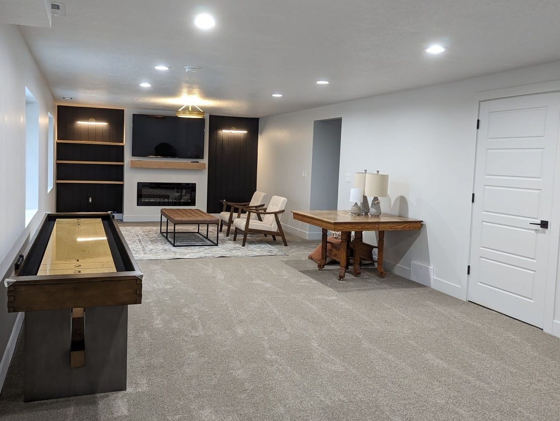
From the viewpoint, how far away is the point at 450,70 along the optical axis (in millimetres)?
4683

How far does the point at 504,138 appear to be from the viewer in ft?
15.5

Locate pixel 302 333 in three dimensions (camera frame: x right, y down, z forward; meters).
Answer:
(0.18, 1.01, 3.95)

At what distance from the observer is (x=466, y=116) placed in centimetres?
514

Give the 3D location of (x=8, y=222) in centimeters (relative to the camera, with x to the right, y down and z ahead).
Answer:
(-186, 8, 317)

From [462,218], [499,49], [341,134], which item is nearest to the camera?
[499,49]

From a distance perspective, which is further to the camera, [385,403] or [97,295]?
[385,403]

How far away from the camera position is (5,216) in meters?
3.05

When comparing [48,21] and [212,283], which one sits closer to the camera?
[48,21]

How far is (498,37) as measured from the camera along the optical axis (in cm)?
343

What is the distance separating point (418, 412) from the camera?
9.14 ft

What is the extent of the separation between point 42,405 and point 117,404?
16.0 inches

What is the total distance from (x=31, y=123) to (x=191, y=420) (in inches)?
157

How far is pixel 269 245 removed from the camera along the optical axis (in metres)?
7.80

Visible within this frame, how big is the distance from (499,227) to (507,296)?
681mm

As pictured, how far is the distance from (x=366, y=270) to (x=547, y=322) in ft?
7.76

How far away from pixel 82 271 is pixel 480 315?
12.3 feet

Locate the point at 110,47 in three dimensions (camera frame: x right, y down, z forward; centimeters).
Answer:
(-148, -143, 406)

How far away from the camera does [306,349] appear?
11.9 ft

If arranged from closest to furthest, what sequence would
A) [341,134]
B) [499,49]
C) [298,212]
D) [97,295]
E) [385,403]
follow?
[97,295]
[385,403]
[499,49]
[298,212]
[341,134]

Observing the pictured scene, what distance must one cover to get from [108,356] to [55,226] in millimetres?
2232

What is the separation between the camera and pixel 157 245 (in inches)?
290

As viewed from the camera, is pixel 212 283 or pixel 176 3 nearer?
pixel 176 3
